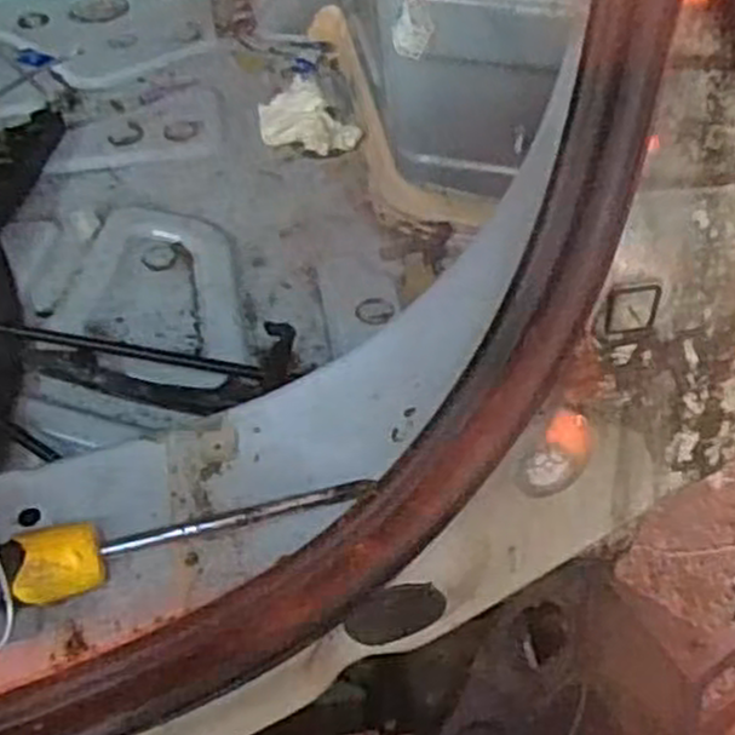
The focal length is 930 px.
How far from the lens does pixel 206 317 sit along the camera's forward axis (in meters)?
0.68

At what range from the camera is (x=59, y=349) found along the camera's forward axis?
0.63 metres

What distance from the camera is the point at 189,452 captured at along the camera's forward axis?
0.37 metres

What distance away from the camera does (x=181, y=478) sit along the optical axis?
0.36 meters

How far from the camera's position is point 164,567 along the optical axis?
33.2cm

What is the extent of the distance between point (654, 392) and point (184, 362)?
36.1 centimetres

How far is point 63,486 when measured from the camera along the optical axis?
35.6cm

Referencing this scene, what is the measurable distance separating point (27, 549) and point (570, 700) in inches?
11.68

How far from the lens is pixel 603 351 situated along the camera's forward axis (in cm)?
35.1

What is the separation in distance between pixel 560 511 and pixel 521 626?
16.2 centimetres

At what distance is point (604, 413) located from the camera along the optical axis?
1.178ft

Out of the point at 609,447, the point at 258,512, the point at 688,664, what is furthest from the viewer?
the point at 688,664

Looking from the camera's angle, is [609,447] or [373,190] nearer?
[609,447]

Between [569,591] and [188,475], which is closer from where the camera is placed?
[188,475]

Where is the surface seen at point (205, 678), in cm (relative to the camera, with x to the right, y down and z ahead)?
(-4.9, 9.4, 28.1)

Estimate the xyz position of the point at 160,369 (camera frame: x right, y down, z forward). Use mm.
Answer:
(-140, 2, 630)

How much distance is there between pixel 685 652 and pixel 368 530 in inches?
8.56

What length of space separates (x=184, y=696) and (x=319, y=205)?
1.778ft

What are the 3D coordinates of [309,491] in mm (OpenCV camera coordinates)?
(-22, 46, 348)

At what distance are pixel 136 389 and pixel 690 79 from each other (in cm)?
42.1

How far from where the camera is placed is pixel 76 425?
0.60m

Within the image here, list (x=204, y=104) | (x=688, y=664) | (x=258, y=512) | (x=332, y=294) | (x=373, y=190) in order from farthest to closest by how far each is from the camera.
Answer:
(x=204, y=104) → (x=373, y=190) → (x=332, y=294) → (x=688, y=664) → (x=258, y=512)
